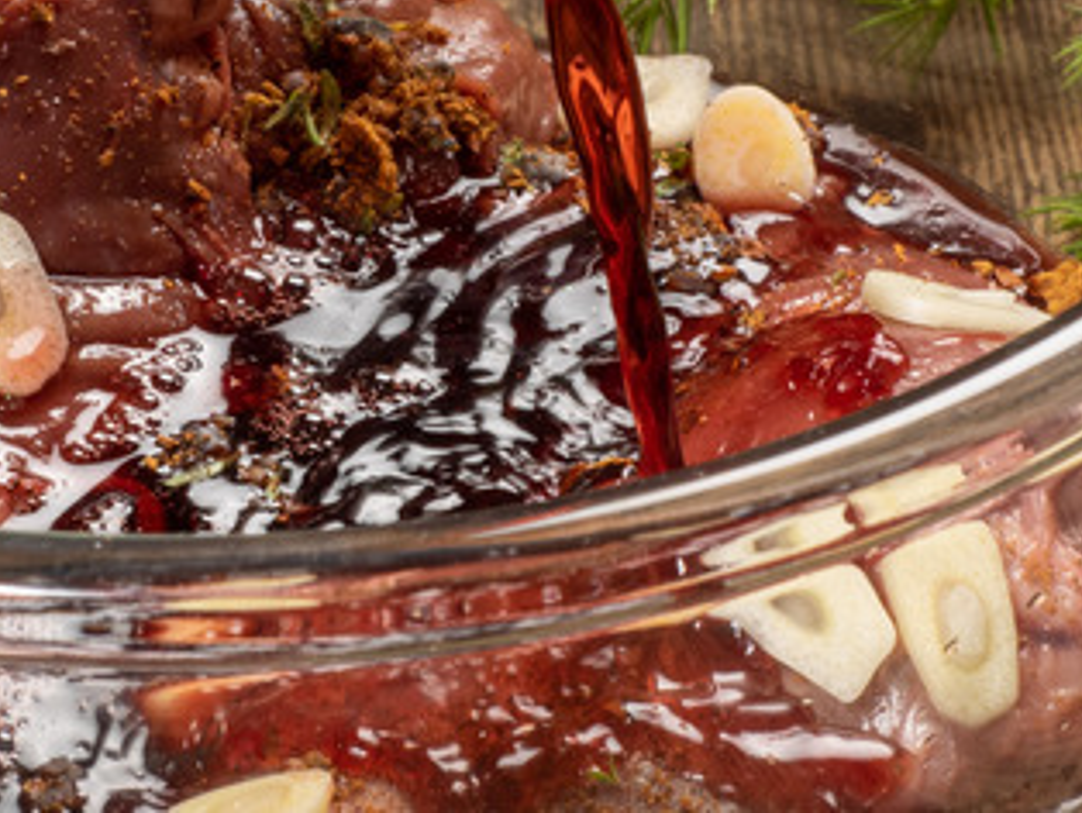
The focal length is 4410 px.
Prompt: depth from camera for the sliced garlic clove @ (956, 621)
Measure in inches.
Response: roughly 17.7 in

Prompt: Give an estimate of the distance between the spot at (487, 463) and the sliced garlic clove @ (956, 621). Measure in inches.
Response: roughly 3.0 in

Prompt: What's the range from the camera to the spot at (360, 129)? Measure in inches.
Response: roughly 21.9 in

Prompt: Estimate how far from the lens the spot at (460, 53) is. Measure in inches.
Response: roughly 22.6 in

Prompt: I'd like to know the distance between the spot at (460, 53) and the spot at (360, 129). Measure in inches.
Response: roughly 0.9 in

